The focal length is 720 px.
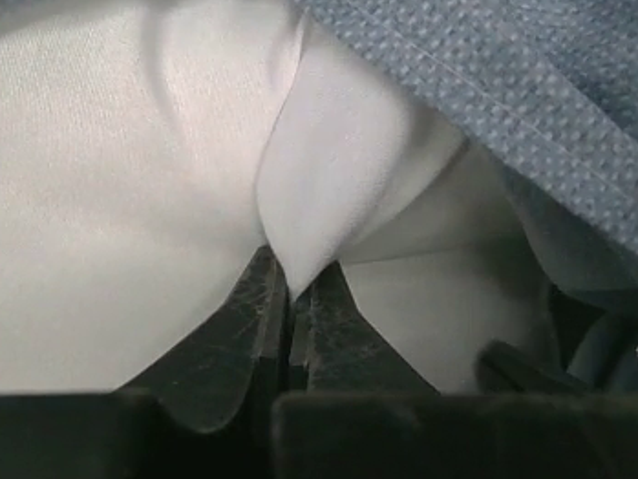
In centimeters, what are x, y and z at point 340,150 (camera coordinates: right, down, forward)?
(0.4, -1.7, 13.3)

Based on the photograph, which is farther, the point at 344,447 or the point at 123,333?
the point at 123,333

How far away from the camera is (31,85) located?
5.62 inches

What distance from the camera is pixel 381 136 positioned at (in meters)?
0.131

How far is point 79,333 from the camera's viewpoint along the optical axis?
5.87 inches

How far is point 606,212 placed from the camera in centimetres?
10.9

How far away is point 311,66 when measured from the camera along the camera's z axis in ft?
0.456

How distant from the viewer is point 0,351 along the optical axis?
0.148 m

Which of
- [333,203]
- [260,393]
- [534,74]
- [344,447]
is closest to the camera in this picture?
[344,447]

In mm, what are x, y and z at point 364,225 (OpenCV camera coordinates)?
(9, -3, 137)

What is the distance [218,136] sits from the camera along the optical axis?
0.142m

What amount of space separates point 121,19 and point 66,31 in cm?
1.1

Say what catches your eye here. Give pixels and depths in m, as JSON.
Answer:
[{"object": "white pillow", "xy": [15, 196], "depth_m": 0.145}]

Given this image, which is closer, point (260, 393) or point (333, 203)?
point (260, 393)

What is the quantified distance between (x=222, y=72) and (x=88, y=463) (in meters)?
0.118

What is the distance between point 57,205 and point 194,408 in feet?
0.284

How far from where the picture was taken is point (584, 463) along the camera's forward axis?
0.033 metres

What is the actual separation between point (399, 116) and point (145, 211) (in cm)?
5.5
